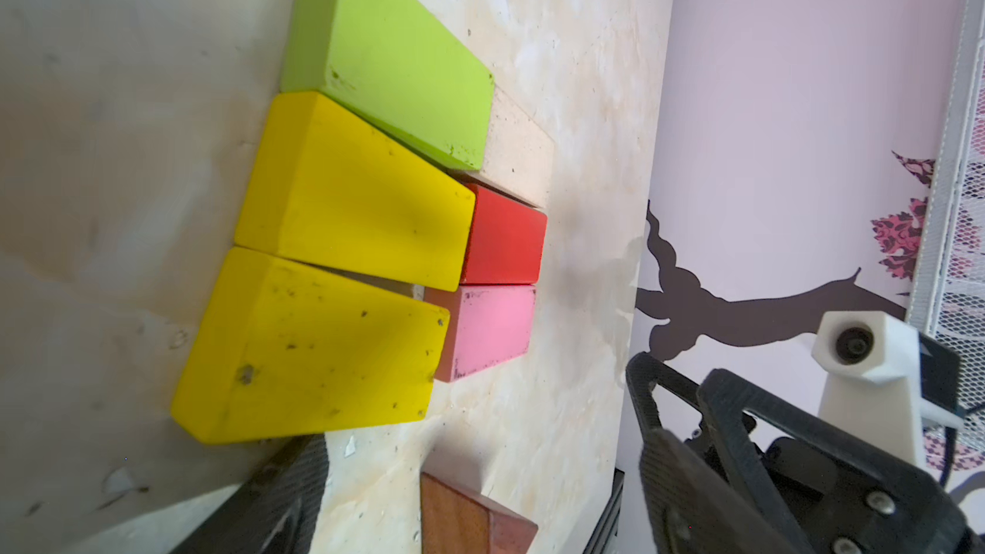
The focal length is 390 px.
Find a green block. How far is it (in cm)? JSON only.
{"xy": [373, 53], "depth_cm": 8.0}
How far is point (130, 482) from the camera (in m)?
0.07
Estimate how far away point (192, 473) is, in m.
0.07
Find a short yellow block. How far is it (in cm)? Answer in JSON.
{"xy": [315, 351], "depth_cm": 7.7}
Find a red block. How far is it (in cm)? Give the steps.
Pixel: (510, 226)
Edge pixels: (502, 283), (506, 197)
Size in the image = √((506 − 502)² + (283 − 197)²) = 86 px
Actual size ≈ 2.9 cm
Distance = focal length × actual size / size in the image = 390 × 2.9 / 86 = 13.2 cm
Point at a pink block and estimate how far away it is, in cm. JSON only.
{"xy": [490, 312], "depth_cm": 13.8}
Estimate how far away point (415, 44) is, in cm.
8.9
